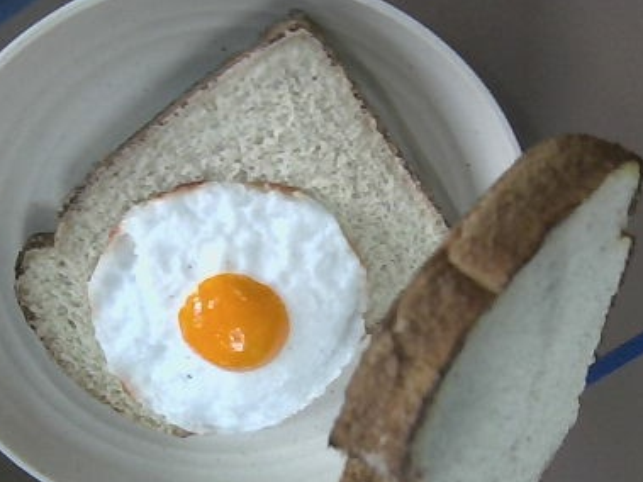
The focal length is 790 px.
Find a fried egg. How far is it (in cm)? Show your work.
Position in the image: (229, 285)
Edge pixels: (90, 307), (365, 307)
Span in the image = 365 - 90 = 275 px
True span ≈ 8.9 cm
Distance = focal length * true span / span in the image = 790 * 8.9 / 275 = 25.6 cm
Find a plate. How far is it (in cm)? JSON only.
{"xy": [112, 56], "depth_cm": 22.8}
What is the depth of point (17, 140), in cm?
23.4
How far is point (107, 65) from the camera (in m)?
0.23
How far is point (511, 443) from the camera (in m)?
0.17
